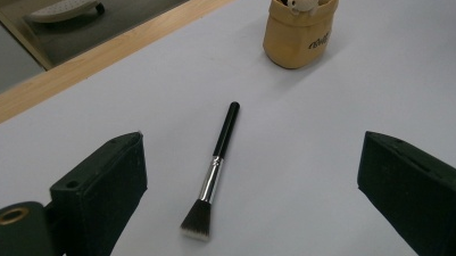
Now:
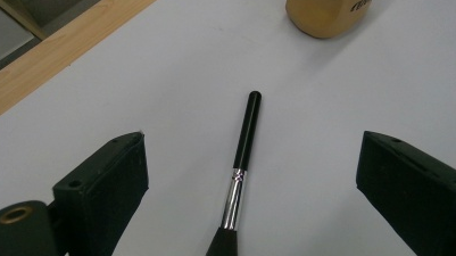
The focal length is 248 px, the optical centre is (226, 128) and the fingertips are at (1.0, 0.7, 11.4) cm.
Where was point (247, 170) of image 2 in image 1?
[224, 158]
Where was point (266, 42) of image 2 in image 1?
[247, 70]
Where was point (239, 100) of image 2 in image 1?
[221, 109]
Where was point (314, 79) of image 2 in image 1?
[282, 96]
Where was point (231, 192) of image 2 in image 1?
[209, 174]
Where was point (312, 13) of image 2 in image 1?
[280, 48]
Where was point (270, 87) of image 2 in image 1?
[247, 100]
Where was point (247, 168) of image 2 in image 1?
[224, 157]
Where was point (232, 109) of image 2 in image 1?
[216, 115]
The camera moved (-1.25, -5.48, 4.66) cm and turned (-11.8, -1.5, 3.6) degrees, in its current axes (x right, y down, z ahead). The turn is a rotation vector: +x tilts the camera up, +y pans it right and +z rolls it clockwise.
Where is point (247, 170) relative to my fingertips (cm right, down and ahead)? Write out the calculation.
Match in image 1: (224, 158)
Lens distortion: small
Corrected for the turn = (224, 158) rotated by (11.8, 1.5, -3.6) degrees = (231, 107)
Parallax in y = 107 - 170 = -63 px
Pixels from centre = 107 - 128 = -21 px
Depth = (focal length × move down - pixels from centre × move ahead) / parallax = (248 × (-5.48) - (-21) × 4.66) / (-63) = (-1359.04 - (-97.86)) / (-63) = -1261.18 / (-63) = 20.0 cm
Right of the camera = (x - centre x) × depth / focal length = (247 - 226) × 20.0 / 248 = 1.7 cm
Down from the camera = (y - centre y) × depth / focal length = (170 - 128) × 20.0 / 248 = 3.4 cm
Offset = (right, down, depth) - fingertips = (1.7, 3.4, 20.0) - (1.0, 0.7, 11.4) = (0.7, 2.7, 8.6) cm
Between the fingers? no
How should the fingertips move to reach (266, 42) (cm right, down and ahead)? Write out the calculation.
Match in image 1: (247, 70)
Lens distortion: small
Corrected for the turn = (247, 70) rotated by (11.8, 1.5, -3.6) degrees = (250, 11)
Parallax in y = 11 - 42 = -31 px
Pixels from centre = 11 - 128 = -117 px
Depth = (focal length × move down - pixels from centre × move ahead) / parallax = (248 × (-5.48) - (-117) × 4.66) / (-31) = (-1359.04 - (-545.22)) / (-31) = -813.82 / (-31) = 26.3 cm
Right of the camera = (x - centre x) × depth / focal length = (266 - 226) × 26.3 / 248 = 4.2 cm
Down from the camera = (y - centre y) × depth / focal length = (42 - 128) × 26.3 / 248 = -9.1 cm
Offset = (right, down, depth) - fingertips = (4.2, -9.1, 26.3) - (1.0, 0.7, 11.4) = (3.2, -9.8, 14.9) cm
Between the fingers? no
